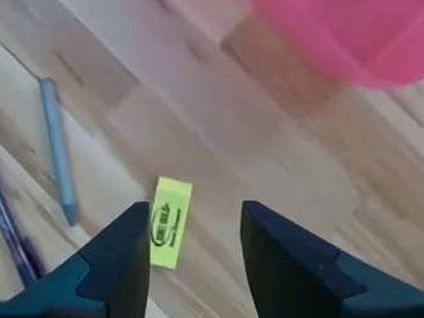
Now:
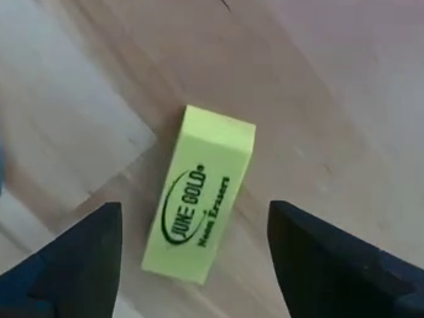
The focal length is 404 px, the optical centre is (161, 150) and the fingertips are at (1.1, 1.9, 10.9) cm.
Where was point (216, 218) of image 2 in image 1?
[177, 230]
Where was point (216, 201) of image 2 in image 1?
[175, 221]
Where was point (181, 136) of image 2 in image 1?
[157, 189]
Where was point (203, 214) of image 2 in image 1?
[170, 229]
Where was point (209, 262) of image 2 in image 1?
[176, 256]
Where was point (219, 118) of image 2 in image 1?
[174, 181]
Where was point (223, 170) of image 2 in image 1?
[177, 205]
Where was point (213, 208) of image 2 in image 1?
[175, 225]
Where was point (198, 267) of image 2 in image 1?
[171, 259]
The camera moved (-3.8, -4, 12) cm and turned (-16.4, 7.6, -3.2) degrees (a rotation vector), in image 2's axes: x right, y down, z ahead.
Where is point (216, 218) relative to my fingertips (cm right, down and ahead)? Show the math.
Same point in image 1: (177, 230)
Lens distortion: small
Corrected for the turn = (177, 230) rotated by (16.4, -7.6, 3.2) degrees = (122, 112)
Shift in y = 112 - 218 = -106 px
Pixels from centre = 112 - 150 = -38 px
Depth = (focal length × move down - pixels from centre × move ahead) / shift = (404 × (-4) - (-38) × 12) / (-106) = (-1616 - (-456)) / (-106) = -1160 / (-106) = 10.9 cm
Right of the camera = (x - centre x) × depth / focal length = (216 - 161) × 10.9 / 404 = 1.5 cm
Down from the camera = (y - centre y) × depth / focal length = (218 - 150) × 10.9 / 404 = 1.8 cm
From the fingertips = (right, down, depth) - fingertips = (1.5, 1.8, 10.9) - (1.1, 1.9, 10.9) = (0.4, -0.1, 0.0) cm
Would the fingertips close on that exact spot? yes
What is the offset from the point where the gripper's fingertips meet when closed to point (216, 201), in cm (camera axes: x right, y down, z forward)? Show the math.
Same point in image 1: (175, 221)
Lens distortion: small
Corrected for the turn = (175, 221) rotated by (16.4, -7.6, 3.2) degrees = (120, 104)
Shift in y = 104 - 201 = -97 px
Pixels from centre = 104 - 150 = -46 px
Depth = (focal length × move down - pixels from centre × move ahead) / shift = (404 × (-4) - (-46) × 12) / (-97) = (-1616 - (-552)) / (-97) = -1064 / (-97) = 11.0 cm
Right of the camera = (x - centre x) × depth / focal length = (216 - 161) × 11.0 / 404 = 1.5 cm
Down from the camera = (y - centre y) × depth / focal length = (201 - 150) × 11.0 / 404 = 1.4 cm
From the fingertips = (right, down, depth) - fingertips = (1.5, 1.4, 11.0) - (1.1, 1.9, 10.9) = (0.4, -0.5, 0.1) cm
Would the fingertips close on that exact spot? yes
